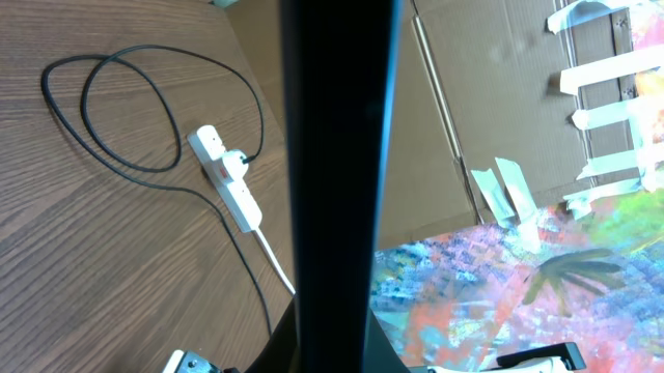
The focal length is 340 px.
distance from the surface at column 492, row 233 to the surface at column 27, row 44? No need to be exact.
42 inches
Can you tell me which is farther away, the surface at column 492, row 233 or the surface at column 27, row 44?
the surface at column 492, row 233
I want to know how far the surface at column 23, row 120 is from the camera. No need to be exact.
13 inches
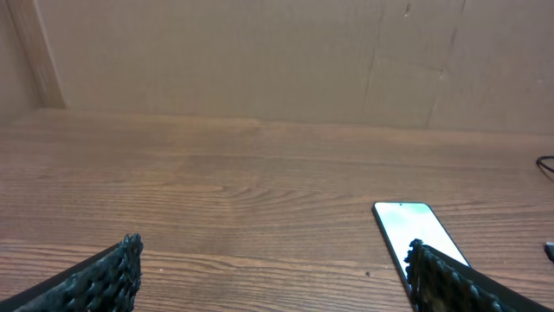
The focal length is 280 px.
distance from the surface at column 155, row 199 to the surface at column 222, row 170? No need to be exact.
4 inches
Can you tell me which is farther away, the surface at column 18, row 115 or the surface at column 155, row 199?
the surface at column 18, row 115
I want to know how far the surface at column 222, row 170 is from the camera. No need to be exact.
17 inches
